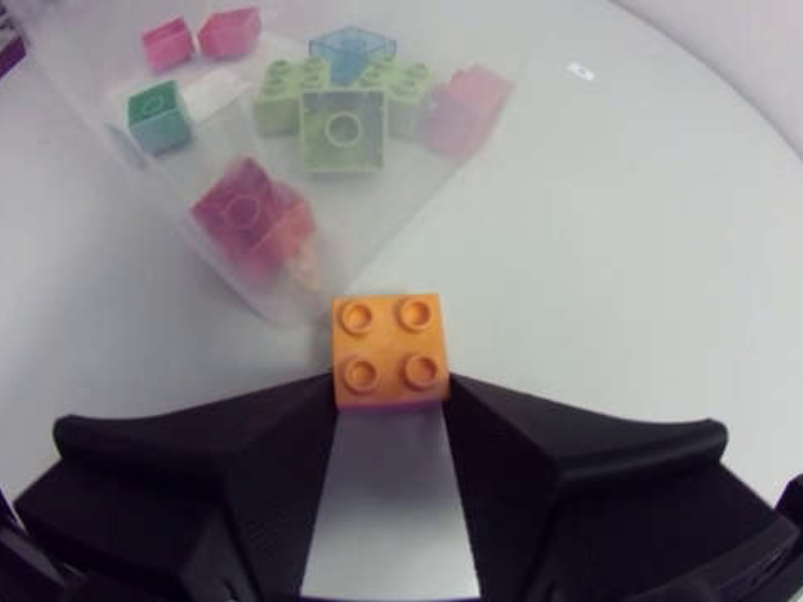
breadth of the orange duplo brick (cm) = 2.9
